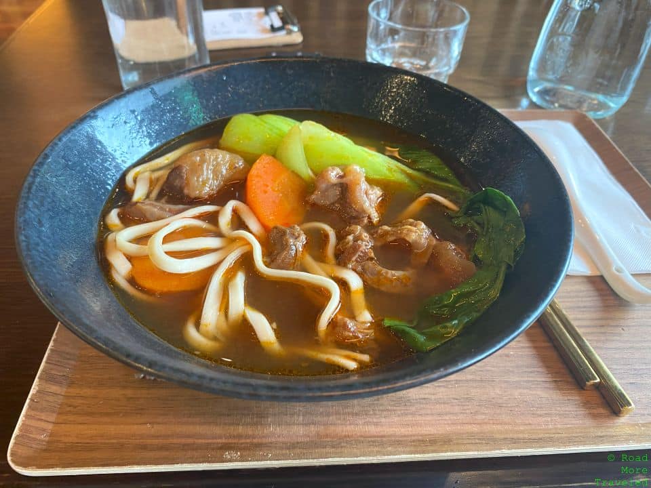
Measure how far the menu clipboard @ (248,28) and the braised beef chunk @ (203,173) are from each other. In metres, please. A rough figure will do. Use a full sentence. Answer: The menu clipboard @ (248,28) and the braised beef chunk @ (203,173) sit about 0.22 metres from each other.
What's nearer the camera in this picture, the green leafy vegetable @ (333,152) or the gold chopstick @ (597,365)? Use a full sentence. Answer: Out of the green leafy vegetable @ (333,152) and the gold chopstick @ (597,365), closest to the camera is the gold chopstick.
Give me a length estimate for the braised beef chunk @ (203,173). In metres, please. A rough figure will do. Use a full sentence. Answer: In the real world, the longest dimension of the braised beef chunk @ (203,173) is about 0.04 metres.
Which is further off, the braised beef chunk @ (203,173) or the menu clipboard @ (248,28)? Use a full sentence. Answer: From the camera's viewpoint, the farther of the braised beef chunk @ (203,173) and the menu clipboard @ (248,28) is the menu clipboard.
